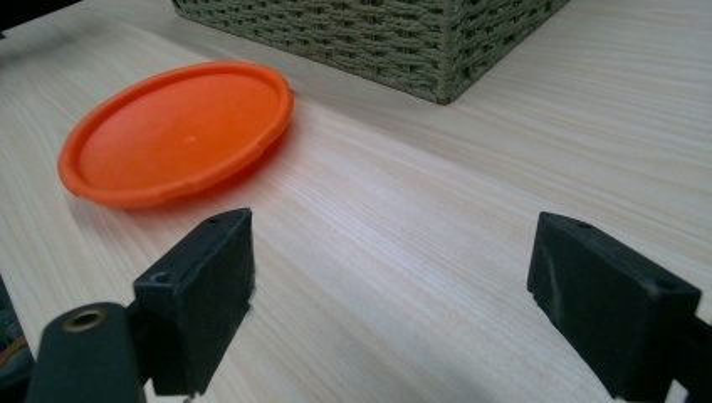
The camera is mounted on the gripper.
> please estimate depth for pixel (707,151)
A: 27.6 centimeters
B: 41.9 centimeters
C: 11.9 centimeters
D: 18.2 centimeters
D
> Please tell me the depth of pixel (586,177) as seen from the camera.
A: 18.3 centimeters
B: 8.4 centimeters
A
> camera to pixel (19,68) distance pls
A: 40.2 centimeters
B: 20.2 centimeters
A
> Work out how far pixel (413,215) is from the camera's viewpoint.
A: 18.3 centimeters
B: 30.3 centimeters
A
